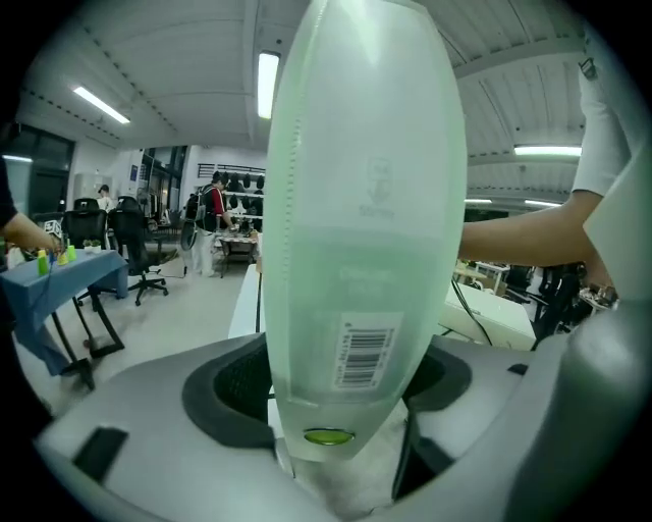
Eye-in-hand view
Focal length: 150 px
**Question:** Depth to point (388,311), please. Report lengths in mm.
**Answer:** Approximately 50 mm

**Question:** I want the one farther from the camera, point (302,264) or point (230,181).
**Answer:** Point (230,181)

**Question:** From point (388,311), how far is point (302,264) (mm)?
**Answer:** Approximately 34 mm

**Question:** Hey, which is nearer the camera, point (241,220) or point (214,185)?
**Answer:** Point (214,185)

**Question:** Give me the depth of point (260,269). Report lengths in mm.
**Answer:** Approximately 523 mm

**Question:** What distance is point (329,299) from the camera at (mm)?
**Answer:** Approximately 49 mm

